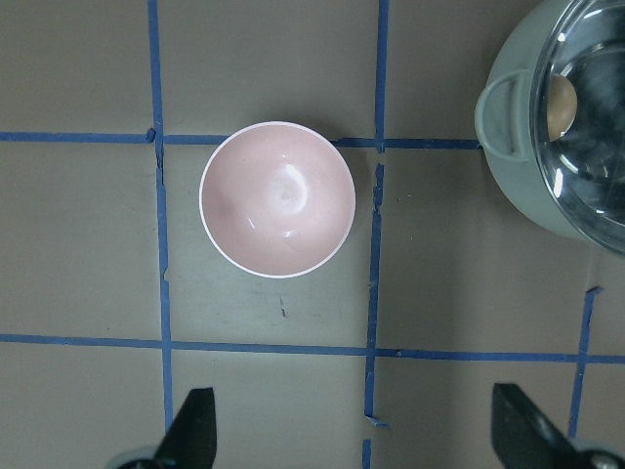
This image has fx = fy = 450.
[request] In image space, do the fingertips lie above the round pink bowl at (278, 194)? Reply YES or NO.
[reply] NO.
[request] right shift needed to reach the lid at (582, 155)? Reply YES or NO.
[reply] YES
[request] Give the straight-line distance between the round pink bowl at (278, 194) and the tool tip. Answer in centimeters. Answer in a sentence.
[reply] The distance separating the round pink bowl at (278, 194) from the fingertips is 35 cm.
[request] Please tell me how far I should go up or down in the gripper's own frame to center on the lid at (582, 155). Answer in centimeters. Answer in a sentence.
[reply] The up/down offset of the lid at (582, 155) from the tool axis, in the tool frame, is 10 cm up.
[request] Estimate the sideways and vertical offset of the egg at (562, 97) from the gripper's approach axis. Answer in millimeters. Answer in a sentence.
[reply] The in-plane displacement from the gripper axis to the egg at (562, 97) amounts to 202 mm right and 151 mm up.
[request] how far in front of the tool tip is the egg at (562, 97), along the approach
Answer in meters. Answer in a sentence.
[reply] The forward distance from the fingertips along the gripper's pointing direction to the egg at (562, 97) is 0.25 m.
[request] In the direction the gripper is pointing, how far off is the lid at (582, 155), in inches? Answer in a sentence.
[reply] Along where the gripper points, the separation between its tips and the lid at (582, 155) is 11 in.
